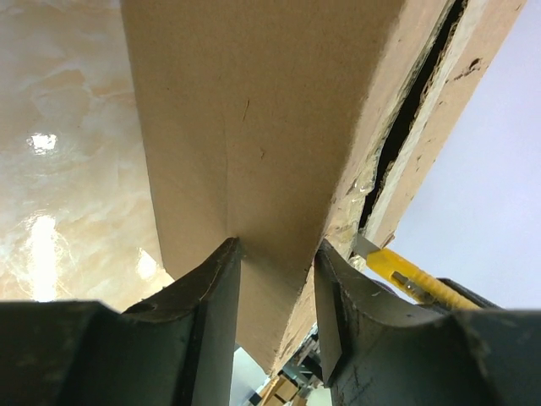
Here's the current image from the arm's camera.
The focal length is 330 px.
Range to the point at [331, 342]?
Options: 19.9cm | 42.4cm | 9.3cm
9.3cm
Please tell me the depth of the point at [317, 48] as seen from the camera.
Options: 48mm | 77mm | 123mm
77mm
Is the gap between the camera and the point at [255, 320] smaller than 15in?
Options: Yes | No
Yes
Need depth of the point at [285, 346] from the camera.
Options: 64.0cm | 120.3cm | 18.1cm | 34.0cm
18.1cm
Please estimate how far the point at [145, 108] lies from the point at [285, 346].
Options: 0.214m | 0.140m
0.140m
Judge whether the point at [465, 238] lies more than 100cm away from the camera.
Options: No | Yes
No
